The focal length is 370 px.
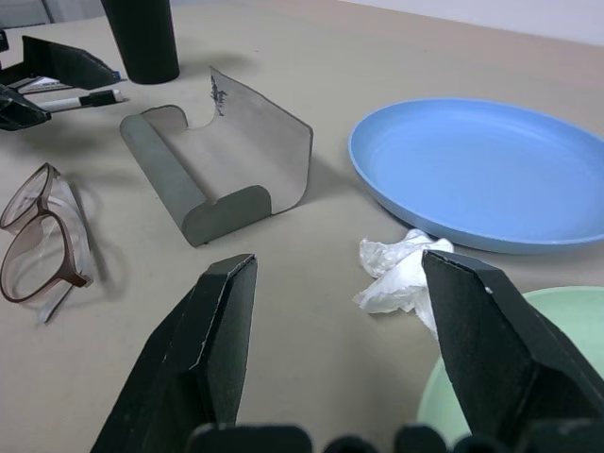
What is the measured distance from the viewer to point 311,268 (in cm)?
20.9

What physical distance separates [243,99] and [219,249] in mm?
132

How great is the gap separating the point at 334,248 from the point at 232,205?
0.215ft

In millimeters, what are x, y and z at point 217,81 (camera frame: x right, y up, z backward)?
(-67, 124, -314)

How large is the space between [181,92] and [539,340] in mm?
423

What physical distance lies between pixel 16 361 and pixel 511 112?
371 mm

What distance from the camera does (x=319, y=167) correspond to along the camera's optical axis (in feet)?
0.939

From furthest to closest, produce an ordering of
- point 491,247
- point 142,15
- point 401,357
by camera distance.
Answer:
point 142,15 → point 491,247 → point 401,357

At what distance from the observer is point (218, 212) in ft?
0.712

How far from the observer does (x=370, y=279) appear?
0.203 meters

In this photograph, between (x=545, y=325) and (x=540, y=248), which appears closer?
(x=545, y=325)

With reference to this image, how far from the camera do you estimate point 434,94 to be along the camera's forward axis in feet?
1.289

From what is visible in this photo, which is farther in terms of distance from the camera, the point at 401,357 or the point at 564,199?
the point at 564,199

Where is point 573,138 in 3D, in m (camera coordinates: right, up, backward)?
(0.214, 0.069, -0.284)

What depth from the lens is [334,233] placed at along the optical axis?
23.1 cm

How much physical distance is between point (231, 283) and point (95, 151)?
292 millimetres

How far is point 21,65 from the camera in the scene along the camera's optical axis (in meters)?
0.281

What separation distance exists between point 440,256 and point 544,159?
259 millimetres

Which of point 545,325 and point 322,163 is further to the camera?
point 322,163

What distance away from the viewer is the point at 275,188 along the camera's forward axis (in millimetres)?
265

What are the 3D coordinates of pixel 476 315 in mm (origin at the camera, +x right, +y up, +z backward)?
(37, -18, -75)

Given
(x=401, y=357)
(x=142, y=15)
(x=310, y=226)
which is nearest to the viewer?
(x=401, y=357)

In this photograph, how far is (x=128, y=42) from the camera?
1.308ft
